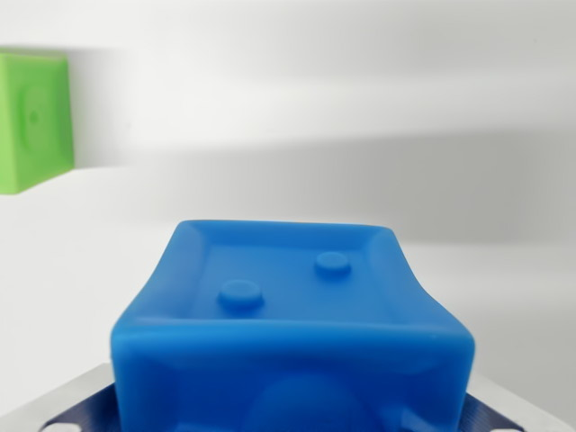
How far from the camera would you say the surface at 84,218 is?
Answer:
243mm.
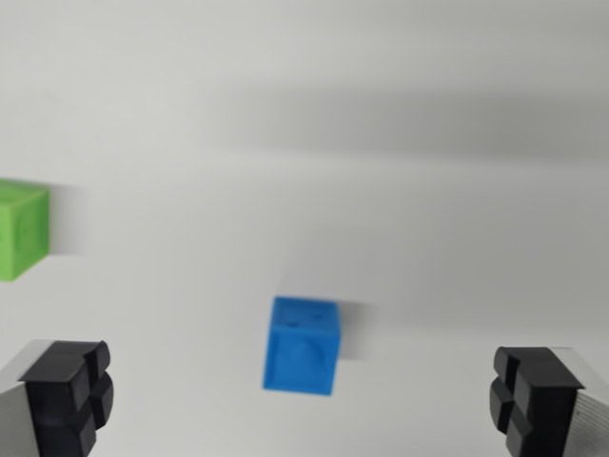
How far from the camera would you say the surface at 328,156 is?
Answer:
368mm.
